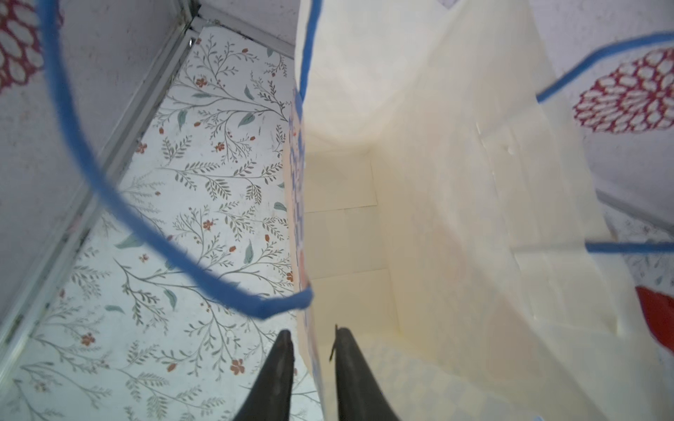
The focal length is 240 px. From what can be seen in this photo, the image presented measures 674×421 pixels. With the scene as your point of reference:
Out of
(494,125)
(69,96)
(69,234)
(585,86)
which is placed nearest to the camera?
(494,125)

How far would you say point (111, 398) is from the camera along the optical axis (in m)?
0.28

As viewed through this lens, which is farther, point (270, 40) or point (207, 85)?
point (270, 40)

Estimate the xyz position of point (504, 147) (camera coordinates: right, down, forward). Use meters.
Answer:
(0.126, -0.038, 0.157)

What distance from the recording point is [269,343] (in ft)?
1.05

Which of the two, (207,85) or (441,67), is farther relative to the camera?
(207,85)

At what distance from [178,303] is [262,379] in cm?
30.2

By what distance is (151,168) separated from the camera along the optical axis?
33.8 cm

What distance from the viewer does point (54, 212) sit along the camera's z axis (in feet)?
1.09

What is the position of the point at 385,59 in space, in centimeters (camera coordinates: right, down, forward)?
(5.5, -11.1, 18.7)

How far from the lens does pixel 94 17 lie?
0.30 meters

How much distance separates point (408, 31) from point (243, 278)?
31.4cm

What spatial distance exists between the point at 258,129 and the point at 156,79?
0.617ft

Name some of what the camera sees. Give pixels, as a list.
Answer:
- blue cord handle (277, 304)
- paper bag (455, 182)

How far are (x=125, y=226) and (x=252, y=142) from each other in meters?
0.20

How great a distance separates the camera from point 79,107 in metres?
0.32

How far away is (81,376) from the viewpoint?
27.6 cm

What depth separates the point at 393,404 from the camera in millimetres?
200
